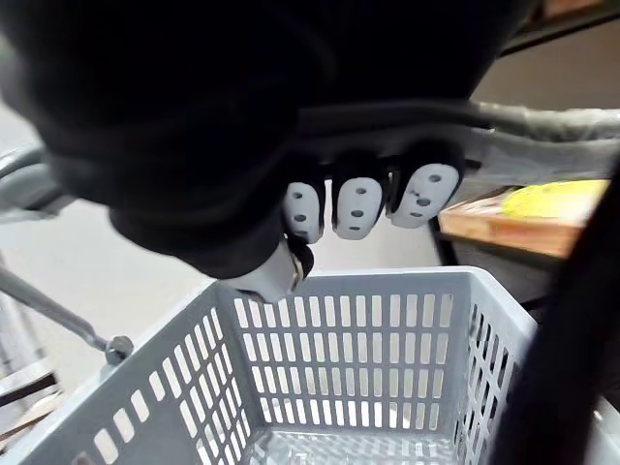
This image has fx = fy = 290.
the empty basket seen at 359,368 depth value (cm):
30.1
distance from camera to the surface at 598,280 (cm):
9.4
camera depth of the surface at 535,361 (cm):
12.7
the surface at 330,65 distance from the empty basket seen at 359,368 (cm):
29.7
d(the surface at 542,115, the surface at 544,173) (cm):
1.6
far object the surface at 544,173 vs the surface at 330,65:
surface at 544,173
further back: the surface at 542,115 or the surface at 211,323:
surface at 211,323
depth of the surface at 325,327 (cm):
29.4
